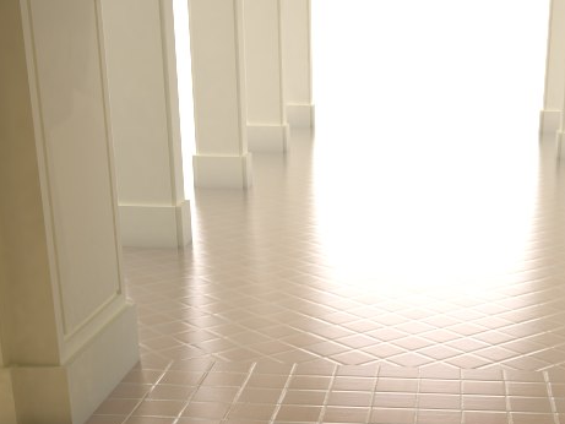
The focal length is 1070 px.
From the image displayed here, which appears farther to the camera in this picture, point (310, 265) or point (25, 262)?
point (310, 265)

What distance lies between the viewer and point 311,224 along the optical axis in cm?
1287

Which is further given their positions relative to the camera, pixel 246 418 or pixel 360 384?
pixel 360 384

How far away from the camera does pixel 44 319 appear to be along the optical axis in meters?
6.45

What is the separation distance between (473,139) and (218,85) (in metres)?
7.38

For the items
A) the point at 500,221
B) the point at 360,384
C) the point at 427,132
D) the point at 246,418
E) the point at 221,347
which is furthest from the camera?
the point at 427,132

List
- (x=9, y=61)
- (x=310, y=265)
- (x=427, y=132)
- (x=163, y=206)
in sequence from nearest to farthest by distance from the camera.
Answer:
(x=9, y=61), (x=310, y=265), (x=163, y=206), (x=427, y=132)

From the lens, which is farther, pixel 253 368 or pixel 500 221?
pixel 500 221

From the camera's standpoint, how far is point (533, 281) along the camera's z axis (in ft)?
33.3

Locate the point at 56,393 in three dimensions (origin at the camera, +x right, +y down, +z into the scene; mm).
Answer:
(-1338, 1072, 6472)

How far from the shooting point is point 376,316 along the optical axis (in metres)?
8.99

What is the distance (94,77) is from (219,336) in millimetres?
2226

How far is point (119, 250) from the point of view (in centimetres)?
772

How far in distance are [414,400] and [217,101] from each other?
8.85 metres

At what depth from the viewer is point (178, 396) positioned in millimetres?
7154

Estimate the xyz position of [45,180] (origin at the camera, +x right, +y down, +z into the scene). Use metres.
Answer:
(-1.31, -0.15, 6.39)

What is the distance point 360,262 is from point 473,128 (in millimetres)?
12616

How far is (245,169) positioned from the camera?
50.5 feet

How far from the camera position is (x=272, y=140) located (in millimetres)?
19119

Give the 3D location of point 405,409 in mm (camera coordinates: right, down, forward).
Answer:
(777, 1249, 6820)

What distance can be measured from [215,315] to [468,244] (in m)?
3.77

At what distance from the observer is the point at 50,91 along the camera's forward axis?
6528mm

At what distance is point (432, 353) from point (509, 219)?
549cm
